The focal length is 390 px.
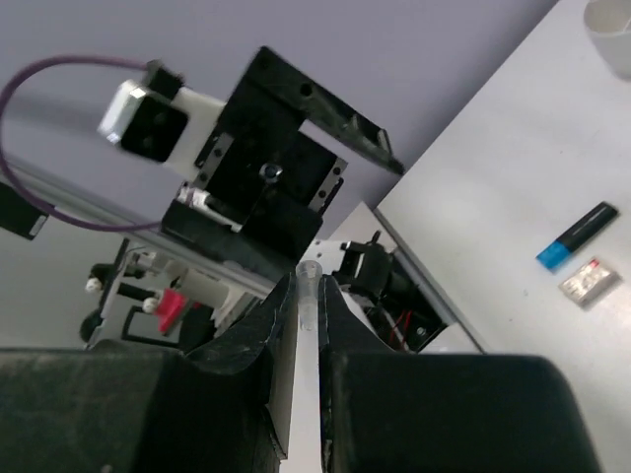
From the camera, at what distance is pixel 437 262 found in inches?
25.37

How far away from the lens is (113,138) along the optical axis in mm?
238

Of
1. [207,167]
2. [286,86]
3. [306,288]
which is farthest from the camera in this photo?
[207,167]

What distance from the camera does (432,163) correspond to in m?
0.771

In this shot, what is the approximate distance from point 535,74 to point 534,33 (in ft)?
0.359

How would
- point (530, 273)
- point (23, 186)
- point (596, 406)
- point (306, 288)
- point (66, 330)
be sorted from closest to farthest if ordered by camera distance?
point (306, 288), point (596, 406), point (530, 273), point (23, 186), point (66, 330)

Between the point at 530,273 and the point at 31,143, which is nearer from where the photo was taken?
the point at 530,273

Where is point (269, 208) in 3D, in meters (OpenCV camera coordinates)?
(-0.039, -0.018, 0.275)

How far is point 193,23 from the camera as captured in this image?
62.5 centimetres

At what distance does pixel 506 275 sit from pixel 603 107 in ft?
0.905

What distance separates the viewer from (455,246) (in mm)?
629

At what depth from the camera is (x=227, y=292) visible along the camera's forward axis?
1201mm

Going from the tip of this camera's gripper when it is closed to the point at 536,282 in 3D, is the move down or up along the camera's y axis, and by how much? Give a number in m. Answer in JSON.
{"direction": "down", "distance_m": 0.044}

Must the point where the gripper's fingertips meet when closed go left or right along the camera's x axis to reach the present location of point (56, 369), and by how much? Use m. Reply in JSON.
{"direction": "left", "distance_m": 0.017}

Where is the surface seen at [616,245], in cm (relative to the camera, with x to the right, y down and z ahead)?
(34.3, 1.4, 44.9)

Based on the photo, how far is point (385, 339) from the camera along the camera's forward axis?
2.112ft

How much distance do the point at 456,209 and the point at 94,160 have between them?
2.125ft

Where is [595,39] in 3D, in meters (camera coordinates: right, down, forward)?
(0.362, -0.258, 0.509)

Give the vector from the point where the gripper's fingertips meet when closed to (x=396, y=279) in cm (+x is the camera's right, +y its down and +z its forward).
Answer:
(12.1, 5.4, 46.8)

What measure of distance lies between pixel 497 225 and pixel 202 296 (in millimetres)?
881

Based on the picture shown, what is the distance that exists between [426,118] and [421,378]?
0.858 metres

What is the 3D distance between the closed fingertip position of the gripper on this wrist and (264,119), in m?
0.151

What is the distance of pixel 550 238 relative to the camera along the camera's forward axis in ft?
1.686

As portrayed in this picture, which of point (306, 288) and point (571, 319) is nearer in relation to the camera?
point (306, 288)

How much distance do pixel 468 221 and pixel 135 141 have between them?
53.0cm

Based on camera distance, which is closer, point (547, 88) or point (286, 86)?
point (286, 86)

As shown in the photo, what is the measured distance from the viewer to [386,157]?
21.0 centimetres
